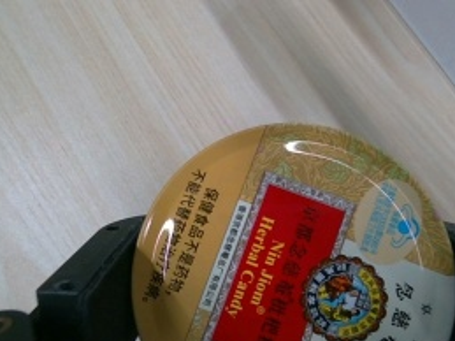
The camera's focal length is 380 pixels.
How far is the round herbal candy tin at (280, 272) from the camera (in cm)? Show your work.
True span ≈ 6.0 cm
Endpoints: (134, 272), (452, 272)
Span in the image = 452 - 134 = 318 px
Depth = focal length · true span / span in the image = 380 · 6.0 / 318 = 7.2 cm
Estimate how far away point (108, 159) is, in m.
0.14
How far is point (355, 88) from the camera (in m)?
0.14
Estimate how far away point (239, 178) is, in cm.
7.3
